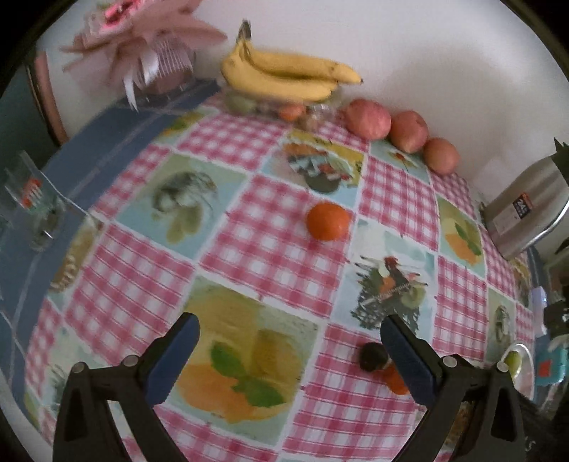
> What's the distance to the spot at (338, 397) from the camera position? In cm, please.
15 centimetres
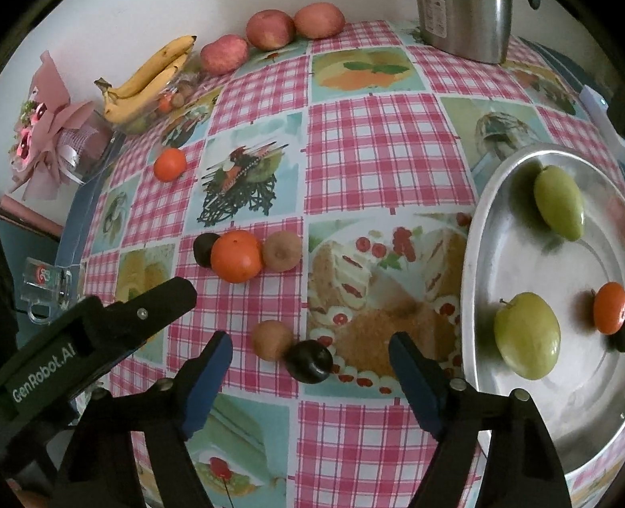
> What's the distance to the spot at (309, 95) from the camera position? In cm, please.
21 centimetres
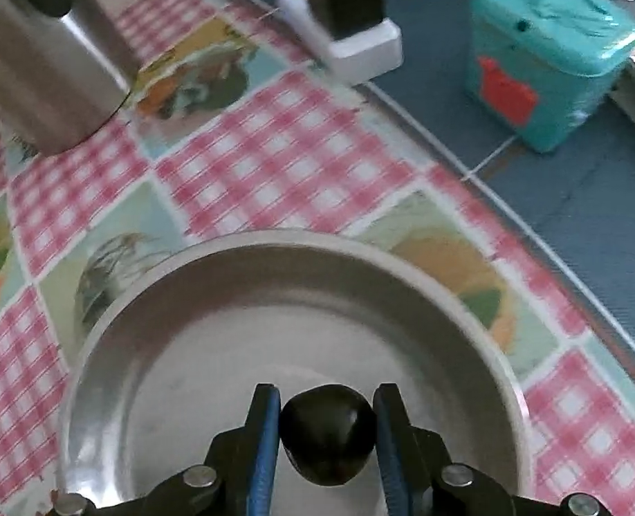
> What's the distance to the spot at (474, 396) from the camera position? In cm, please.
16 centimetres
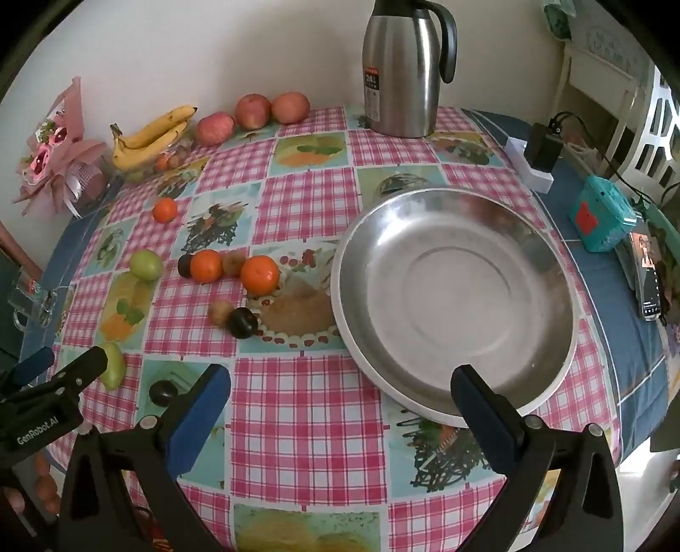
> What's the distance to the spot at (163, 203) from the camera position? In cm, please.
29 centimetres
